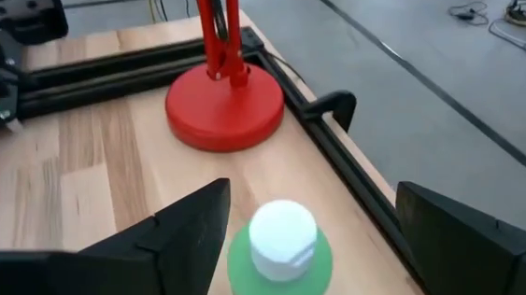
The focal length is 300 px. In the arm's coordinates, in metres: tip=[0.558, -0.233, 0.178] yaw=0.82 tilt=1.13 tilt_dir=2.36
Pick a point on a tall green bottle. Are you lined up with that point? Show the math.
Tall green bottle: pixel (279, 250)
Spot straight below the gripper: (310, 221)
Offset right in the image: about -0.012 m
Offset up in the image: about -0.012 m
Image right, in the arm's axes = (cos(yaw), sin(yaw)) = (cos(0.82), sin(0.82)) = (0.682, 0.731)
Image up, in the arm's axes = (-sin(yaw), cos(yaw)) = (-0.731, 0.682)
Move = offset right * image right + offset up * image up = -0.012 * (0.682, 0.731) + (-0.012) * (-0.731, 0.682) = (0.001, -0.017) m
Target = tip + move = (0.558, -0.233) + (0.001, -0.017) = (0.559, -0.250) m
Distance to move = sqrt(0.001^2 + (-0.017)^2) = 0.017 m
Lined up (within 0.02 m)? 0.017 < 0.02, so yes
